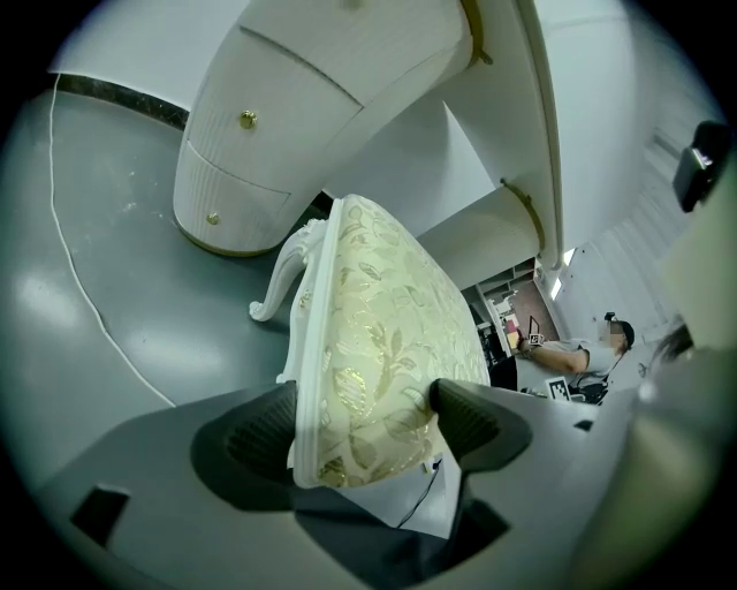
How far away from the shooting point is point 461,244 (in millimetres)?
529

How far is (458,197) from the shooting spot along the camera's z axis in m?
0.698

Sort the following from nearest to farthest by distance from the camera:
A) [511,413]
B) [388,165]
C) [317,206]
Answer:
1. [511,413]
2. [388,165]
3. [317,206]

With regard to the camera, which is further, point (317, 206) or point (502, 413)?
point (317, 206)

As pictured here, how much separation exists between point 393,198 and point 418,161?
0.194 meters

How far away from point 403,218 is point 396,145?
0.356m

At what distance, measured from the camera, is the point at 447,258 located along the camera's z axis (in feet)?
1.830

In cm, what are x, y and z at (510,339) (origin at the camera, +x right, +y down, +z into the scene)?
(255.1, 80.4, 258.5)

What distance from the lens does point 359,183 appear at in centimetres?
64.6

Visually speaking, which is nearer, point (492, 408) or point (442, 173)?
point (492, 408)

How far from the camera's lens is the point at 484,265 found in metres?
0.481

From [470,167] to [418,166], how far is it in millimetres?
225

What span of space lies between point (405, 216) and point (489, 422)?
882 mm

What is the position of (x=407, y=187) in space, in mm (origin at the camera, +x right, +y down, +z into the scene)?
(162, -462, 667)

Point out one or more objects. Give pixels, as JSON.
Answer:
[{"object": "table", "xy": [299, 104]}]

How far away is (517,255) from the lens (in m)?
0.414

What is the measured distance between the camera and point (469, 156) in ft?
1.715

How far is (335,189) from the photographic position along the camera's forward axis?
2.164 feet
